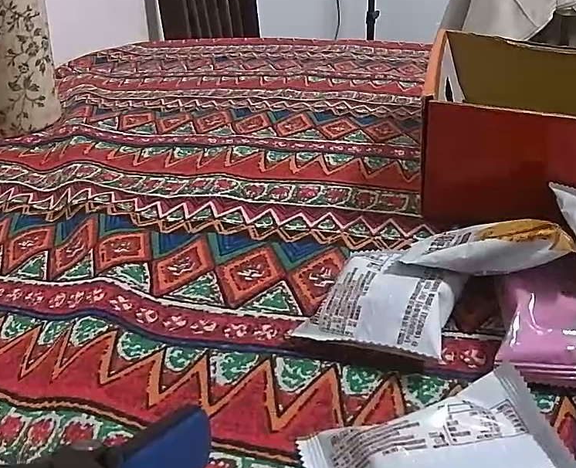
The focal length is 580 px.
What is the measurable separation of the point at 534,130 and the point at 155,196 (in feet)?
0.77

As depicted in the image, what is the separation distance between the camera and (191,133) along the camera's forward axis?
47.3cm

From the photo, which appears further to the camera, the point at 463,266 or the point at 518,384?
the point at 463,266

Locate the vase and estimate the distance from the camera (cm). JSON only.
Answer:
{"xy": [15, 40], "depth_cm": 46.8}

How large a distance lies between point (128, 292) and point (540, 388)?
191 mm

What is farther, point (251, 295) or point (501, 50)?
point (501, 50)

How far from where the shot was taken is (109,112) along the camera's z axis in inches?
20.89

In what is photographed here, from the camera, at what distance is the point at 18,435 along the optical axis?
199 mm

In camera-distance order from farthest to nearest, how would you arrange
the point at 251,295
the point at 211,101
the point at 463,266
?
1. the point at 211,101
2. the point at 251,295
3. the point at 463,266

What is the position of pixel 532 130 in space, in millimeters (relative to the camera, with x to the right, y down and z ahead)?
(124, -55, 276)

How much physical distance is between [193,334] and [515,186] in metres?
0.18

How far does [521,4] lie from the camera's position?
1.11 metres

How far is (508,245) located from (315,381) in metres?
0.10

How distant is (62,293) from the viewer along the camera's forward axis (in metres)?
0.28

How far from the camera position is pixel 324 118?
1.576 feet

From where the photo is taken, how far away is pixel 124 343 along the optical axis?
0.24 metres

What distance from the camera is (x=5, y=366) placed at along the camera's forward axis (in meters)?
0.23

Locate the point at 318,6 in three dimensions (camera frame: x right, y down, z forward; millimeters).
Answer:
(74, -704, 1696)
